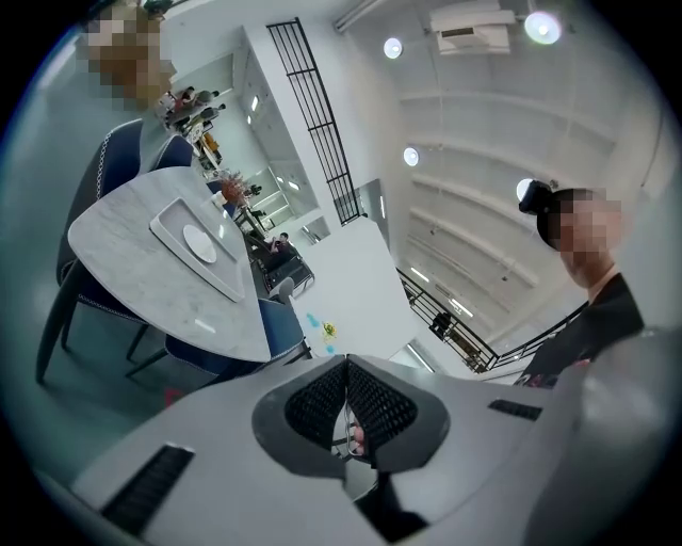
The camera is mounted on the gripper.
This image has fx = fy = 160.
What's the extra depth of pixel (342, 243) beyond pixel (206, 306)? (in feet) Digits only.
13.9
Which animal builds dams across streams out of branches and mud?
The beaver builds dams from branches and mud.
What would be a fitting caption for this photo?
A fisheye view past a gripper shows a marble-look table and dark blue chairs in a bright white indoor space.
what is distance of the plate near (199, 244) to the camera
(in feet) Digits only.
1.5
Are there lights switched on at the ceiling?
Yes, they are on.
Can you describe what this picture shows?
A wide-angle view over a gripper shows a pale table holding a tray, dark blue chairs around it, a person in dark clothing on the right, and a white room with black railings.
